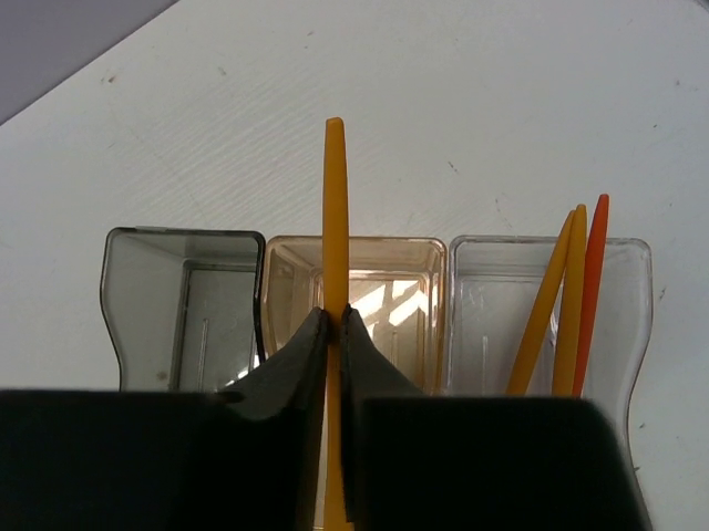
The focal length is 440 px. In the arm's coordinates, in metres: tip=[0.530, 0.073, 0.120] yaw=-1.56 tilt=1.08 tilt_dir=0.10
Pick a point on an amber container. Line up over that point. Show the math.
Amber container: pixel (388, 277)
Spot straight below the gripper: (373, 333)
Error right in the picture ≈ 0.008 m
Error up in the picture ≈ 0.033 m
Picture right, in the arm's axes = (cos(yaw), sin(yaw)) = (cos(-1.56), sin(-1.56)) = (0.011, -1.000)
Picture up, in the arm's axes = (-sin(yaw), cos(yaw)) = (1.000, 0.011)
Move = error right × picture right + error up × picture up = 0.008 × (0.011, -1.000) + 0.033 × (1.000, 0.011) = (0.033, -0.008) m
Target = tip + move = (0.530, 0.073) + (0.033, -0.008) = (0.563, 0.065) m
Distance to move = √(0.033² + (-0.008)²) = 0.034 m
Lined up before the move (within 0.02 m)? 0.034 ≥ 0.02, so no
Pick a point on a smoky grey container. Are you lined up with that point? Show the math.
Smoky grey container: pixel (177, 300)
Spot straight below the gripper: (373, 333)
Error right in the picture ≈ -0.121 m
Error up in the picture ≈ 0.020 m
Picture right, in the arm's axes = (cos(yaw), sin(yaw)) = (cos(-1.56), sin(-1.56)) = (0.011, -1.000)
Picture up, in the arm's axes = (-sin(yaw), cos(yaw)) = (1.000, 0.011)
Move = error right × picture right + error up × picture up = -0.121 × (0.011, -1.000) + 0.020 × (1.000, 0.011) = (0.019, 0.121) m
Target = tip + move = (0.530, 0.073) + (0.019, 0.121) = (0.549, 0.194) m
Distance to move = √(0.019² + 0.121²) = 0.122 m
Lined up (within 0.02 m)? 0.122 ≥ 0.02, so no
